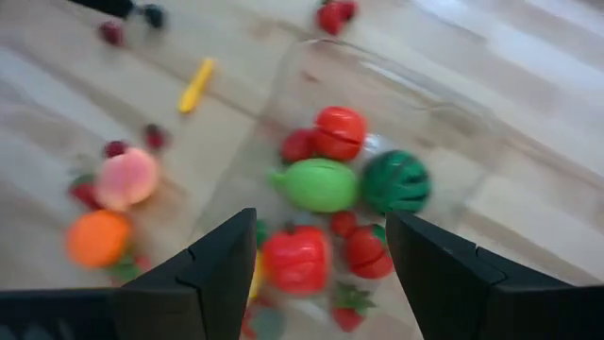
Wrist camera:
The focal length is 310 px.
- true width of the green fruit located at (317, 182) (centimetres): 4.5
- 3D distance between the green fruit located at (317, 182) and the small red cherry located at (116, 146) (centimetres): 19.6
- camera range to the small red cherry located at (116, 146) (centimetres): 29.4
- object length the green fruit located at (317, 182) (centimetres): 7.1
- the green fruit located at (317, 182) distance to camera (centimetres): 26.4
